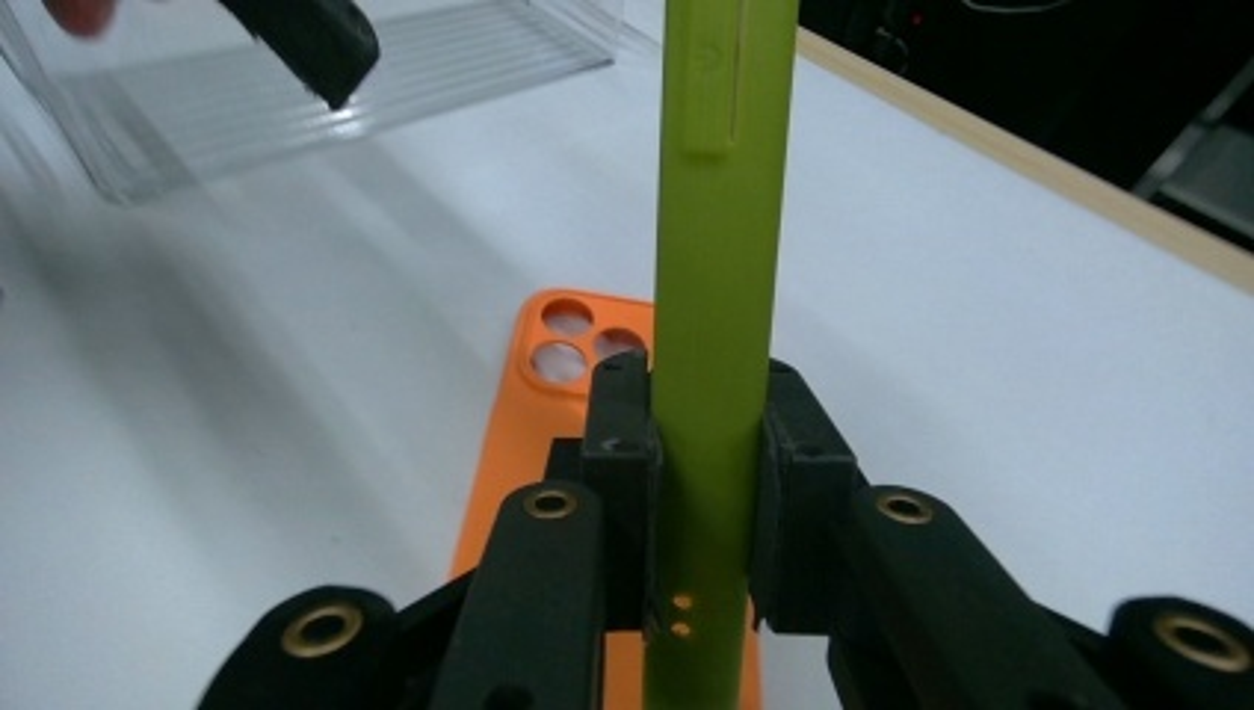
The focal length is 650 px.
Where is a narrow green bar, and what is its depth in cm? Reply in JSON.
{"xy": [729, 36], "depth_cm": 7.0}
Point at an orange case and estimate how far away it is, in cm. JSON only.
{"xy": [578, 326], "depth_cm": 21.2}
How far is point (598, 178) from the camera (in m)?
0.284
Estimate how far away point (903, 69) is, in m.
1.487
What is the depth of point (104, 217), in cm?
22.6
